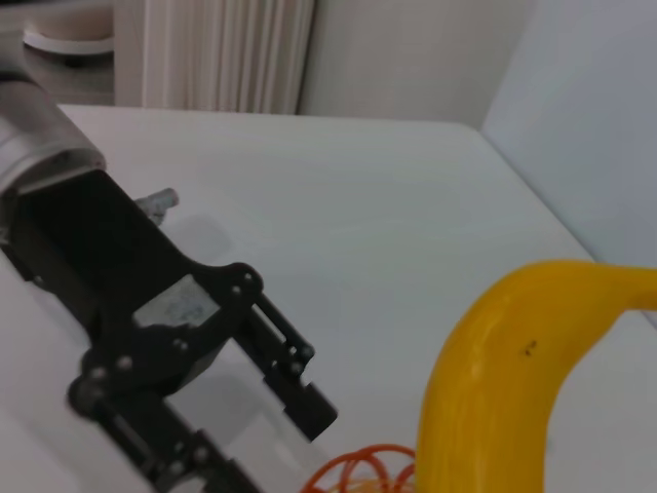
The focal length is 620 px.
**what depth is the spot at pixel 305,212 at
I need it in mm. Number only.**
481

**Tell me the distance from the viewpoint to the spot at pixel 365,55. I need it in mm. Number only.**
1246

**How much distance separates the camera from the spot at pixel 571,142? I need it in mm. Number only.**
540

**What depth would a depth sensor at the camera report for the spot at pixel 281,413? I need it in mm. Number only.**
331

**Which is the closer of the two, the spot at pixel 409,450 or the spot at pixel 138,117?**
spot at pixel 409,450

